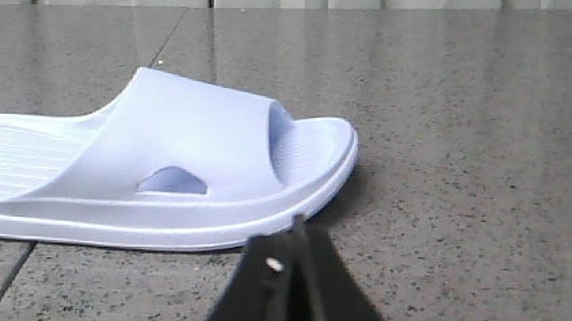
Operator: In which direction and by how much should the end effector translate sideways to align with the slipper in cm? Number only. Use signs: + is right.
Robot: -6.8
Operator: Would the slipper remain out ahead of the end effector after it moves 40 cm forward? True or false?
Robot: False.
